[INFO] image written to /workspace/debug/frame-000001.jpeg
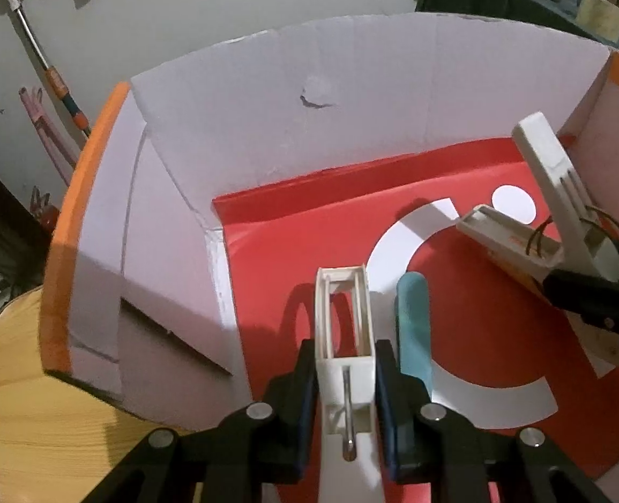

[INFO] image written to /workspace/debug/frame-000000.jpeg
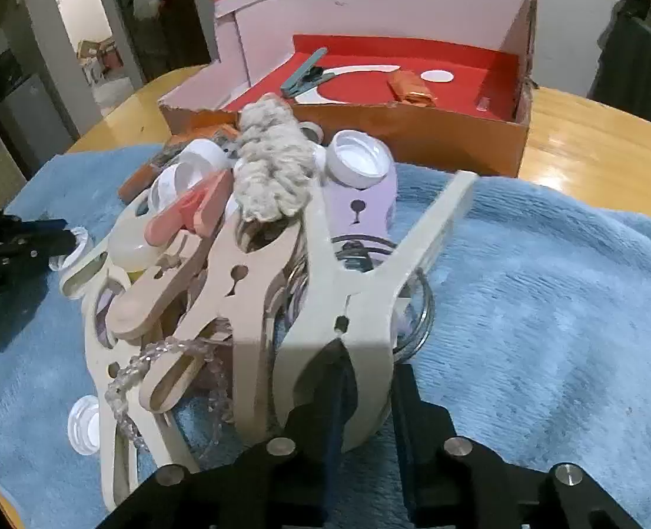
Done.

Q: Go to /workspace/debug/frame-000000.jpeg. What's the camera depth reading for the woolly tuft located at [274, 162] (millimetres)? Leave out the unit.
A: 143
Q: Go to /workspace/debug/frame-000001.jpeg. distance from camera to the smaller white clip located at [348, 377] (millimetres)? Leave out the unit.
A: 93
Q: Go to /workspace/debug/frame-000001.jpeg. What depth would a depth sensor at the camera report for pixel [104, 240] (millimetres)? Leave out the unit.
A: 75
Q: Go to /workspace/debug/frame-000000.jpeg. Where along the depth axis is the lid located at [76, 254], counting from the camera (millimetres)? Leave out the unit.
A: 214
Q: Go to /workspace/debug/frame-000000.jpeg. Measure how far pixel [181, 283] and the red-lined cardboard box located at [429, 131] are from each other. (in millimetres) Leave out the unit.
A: 147
